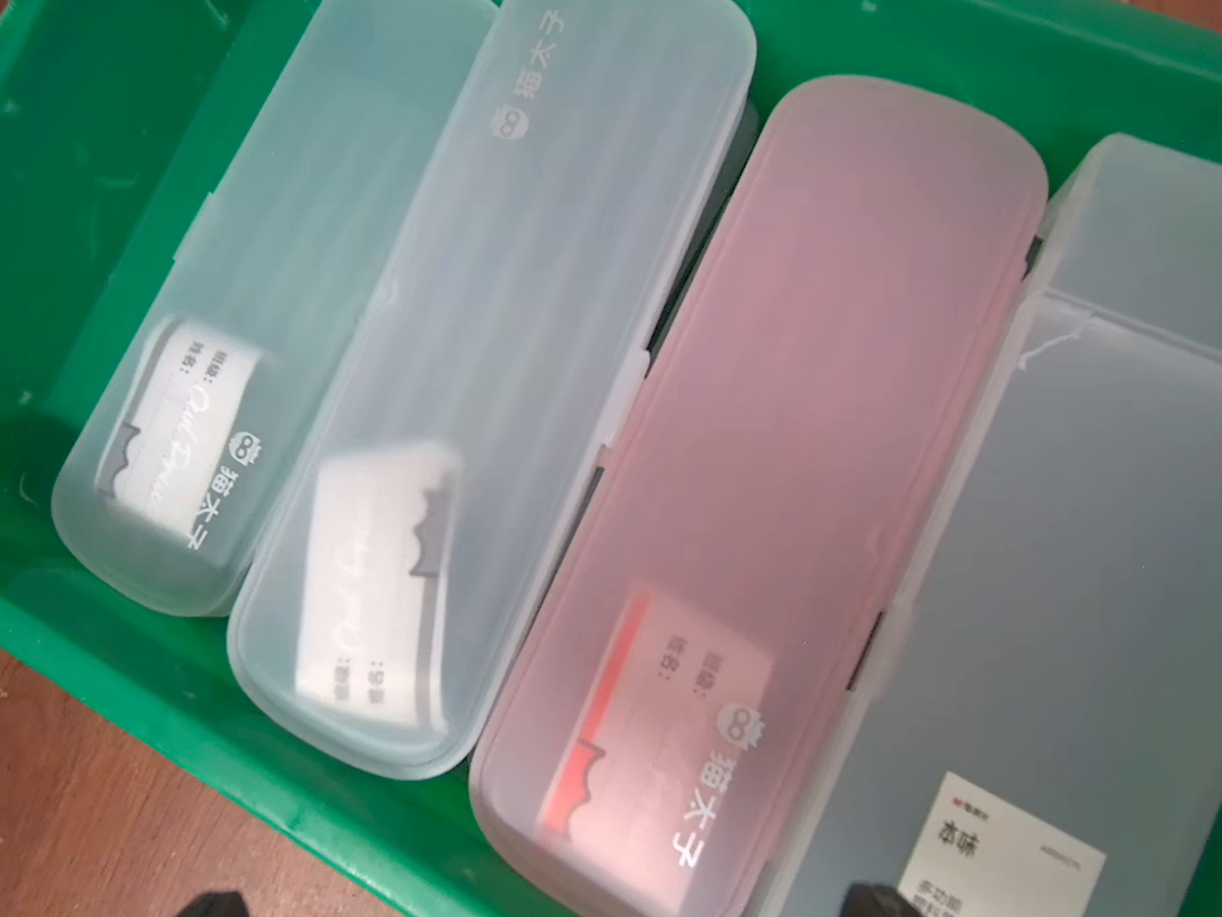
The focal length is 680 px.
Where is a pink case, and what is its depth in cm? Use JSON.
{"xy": [757, 515], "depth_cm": 17.3}
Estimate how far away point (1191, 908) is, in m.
0.139
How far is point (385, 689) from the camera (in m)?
0.174
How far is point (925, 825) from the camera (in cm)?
14.7
